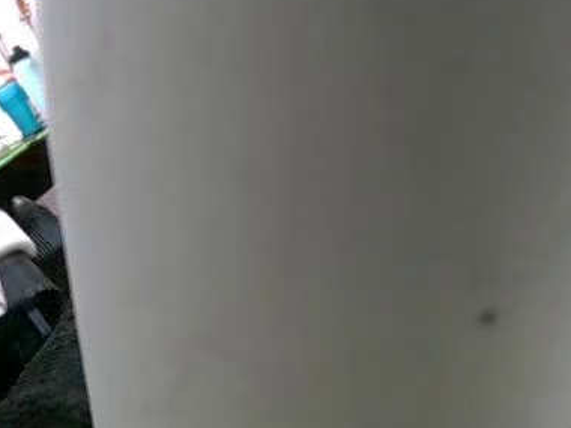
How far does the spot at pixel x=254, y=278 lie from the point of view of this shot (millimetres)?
50
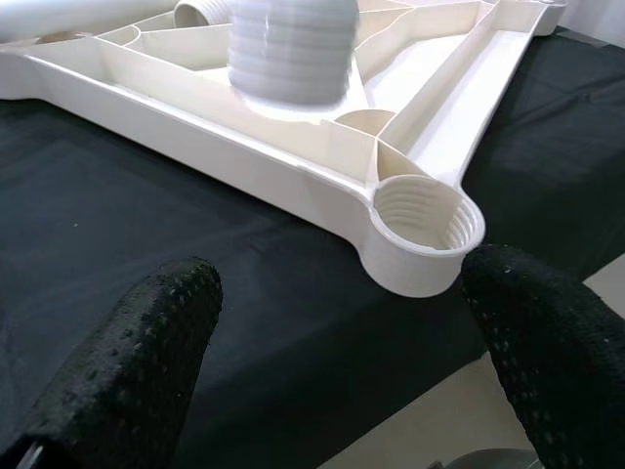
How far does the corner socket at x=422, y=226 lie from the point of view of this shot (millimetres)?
180
